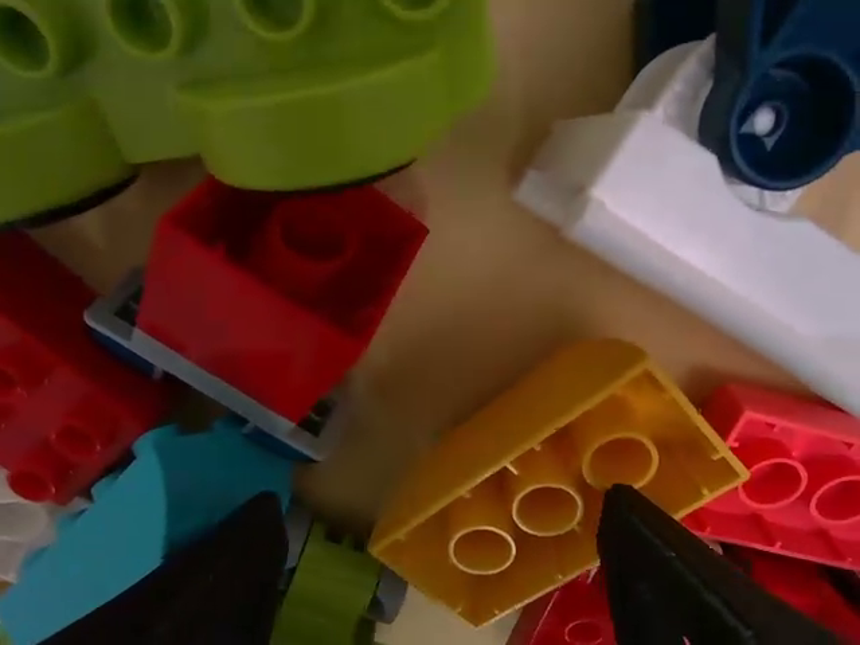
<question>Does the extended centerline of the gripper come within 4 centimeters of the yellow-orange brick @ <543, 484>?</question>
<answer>yes</answer>
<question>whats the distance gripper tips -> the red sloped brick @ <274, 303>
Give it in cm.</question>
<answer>5.0 centimeters</answer>
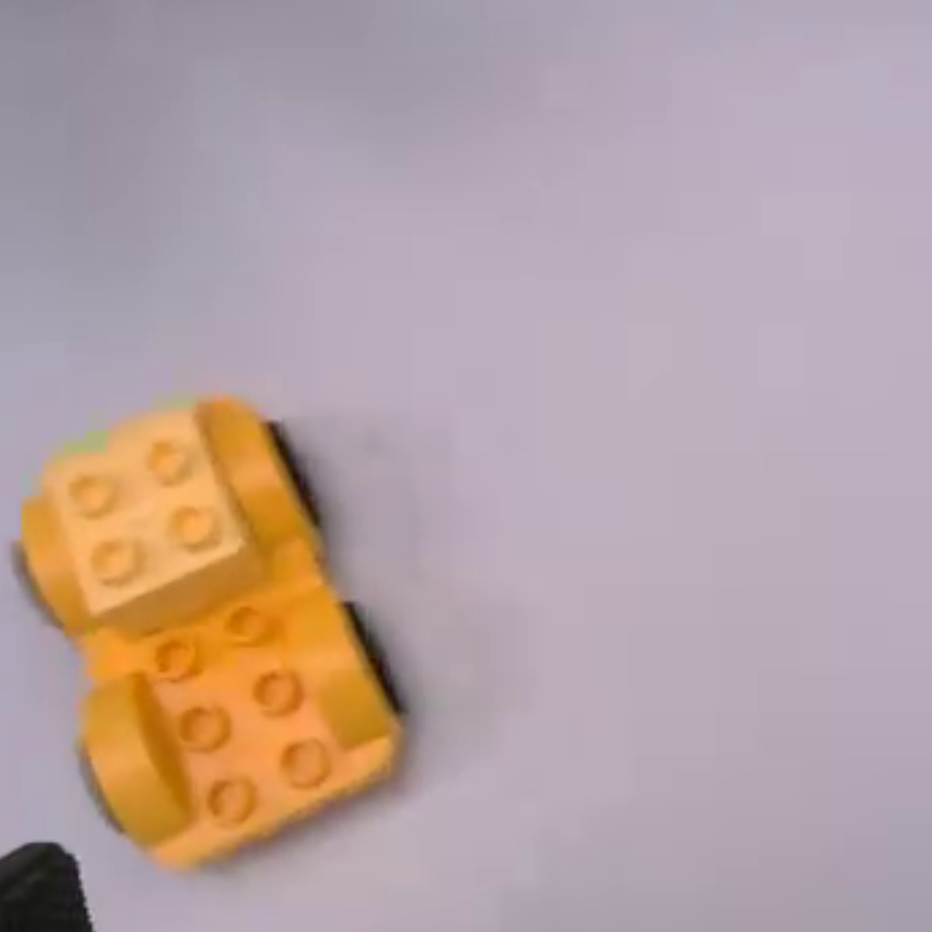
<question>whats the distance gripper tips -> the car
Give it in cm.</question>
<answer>14.9 centimeters</answer>
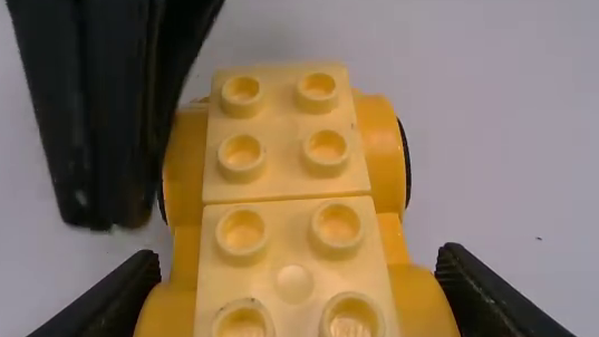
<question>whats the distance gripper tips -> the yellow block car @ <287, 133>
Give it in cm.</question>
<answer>3.1 centimeters</answer>
